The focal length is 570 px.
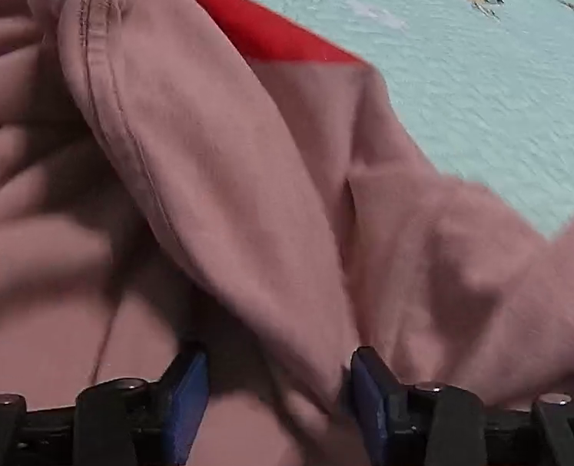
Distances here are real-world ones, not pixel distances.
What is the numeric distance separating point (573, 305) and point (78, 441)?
114 mm

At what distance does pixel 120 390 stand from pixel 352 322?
0.069 metres

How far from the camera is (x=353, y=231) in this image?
16.3 centimetres

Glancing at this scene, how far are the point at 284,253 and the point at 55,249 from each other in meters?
0.053

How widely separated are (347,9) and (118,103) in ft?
1.062

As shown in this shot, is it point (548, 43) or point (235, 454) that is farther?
point (548, 43)

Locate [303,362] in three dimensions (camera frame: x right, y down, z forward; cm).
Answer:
(0.4, 2.9, 12.5)

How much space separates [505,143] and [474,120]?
2.4cm

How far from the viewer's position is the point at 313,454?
0.121 meters

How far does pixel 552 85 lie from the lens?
1.505ft

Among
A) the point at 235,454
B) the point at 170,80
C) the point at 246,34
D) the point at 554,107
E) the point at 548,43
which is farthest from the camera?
the point at 548,43

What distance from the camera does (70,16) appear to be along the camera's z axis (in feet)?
0.441

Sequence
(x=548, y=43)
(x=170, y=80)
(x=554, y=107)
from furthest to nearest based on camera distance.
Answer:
(x=548, y=43) → (x=554, y=107) → (x=170, y=80)

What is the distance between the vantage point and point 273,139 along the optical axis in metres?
0.152

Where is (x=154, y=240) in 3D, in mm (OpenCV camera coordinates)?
(-33, 2, 139)

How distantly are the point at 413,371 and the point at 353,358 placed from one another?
1.8 centimetres

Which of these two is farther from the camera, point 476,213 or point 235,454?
point 476,213

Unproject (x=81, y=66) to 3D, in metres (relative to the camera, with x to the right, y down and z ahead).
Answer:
(-0.050, -0.040, 0.129)

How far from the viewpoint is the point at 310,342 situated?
0.415 ft

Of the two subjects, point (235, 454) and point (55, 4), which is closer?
point (235, 454)

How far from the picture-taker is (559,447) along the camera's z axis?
0.074 metres

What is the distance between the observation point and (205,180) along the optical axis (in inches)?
5.24

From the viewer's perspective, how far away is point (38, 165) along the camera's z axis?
137mm
